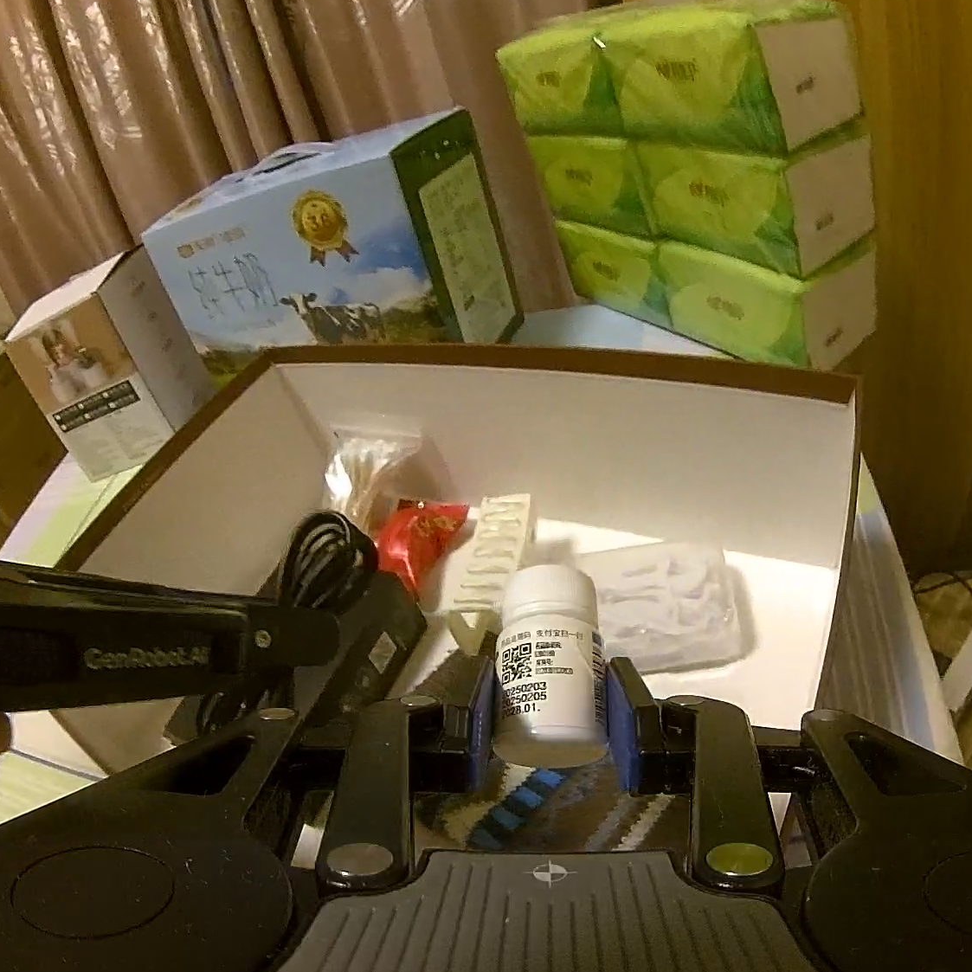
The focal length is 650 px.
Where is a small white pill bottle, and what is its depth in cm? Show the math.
Location: (548, 643)
Edges: (549, 767), (556, 565)
Size in pixels = √((556 − 549)² + (767 − 565)²) = 202 px
Physical size ≈ 4.6 cm
Depth = focal length × physical size / size in pixels = 650 × 4.6 / 202 = 14.8 cm
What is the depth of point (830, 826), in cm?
6.9
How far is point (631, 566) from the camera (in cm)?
30.5
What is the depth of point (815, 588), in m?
0.300
